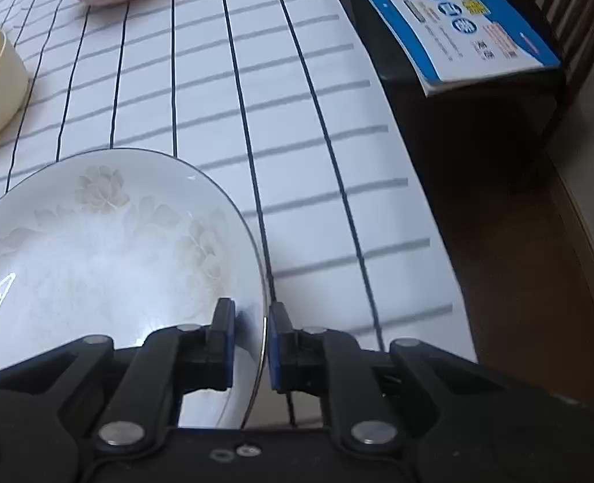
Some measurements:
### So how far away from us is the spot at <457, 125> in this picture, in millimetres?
Roughly 1076 millimetres.

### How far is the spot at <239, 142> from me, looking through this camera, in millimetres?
Roughly 254 millimetres.

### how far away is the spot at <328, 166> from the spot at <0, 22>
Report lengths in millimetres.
Roughly 468 millimetres.

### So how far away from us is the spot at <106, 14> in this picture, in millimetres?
Roughly 341 millimetres.

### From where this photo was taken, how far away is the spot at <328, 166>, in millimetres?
Roughly 241 millimetres.

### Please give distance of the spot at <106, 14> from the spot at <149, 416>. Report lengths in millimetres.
Roughly 405 millimetres.

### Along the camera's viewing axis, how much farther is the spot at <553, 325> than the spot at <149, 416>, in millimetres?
Roughly 799 millimetres.

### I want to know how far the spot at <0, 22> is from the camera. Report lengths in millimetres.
Roughly 385 millimetres.

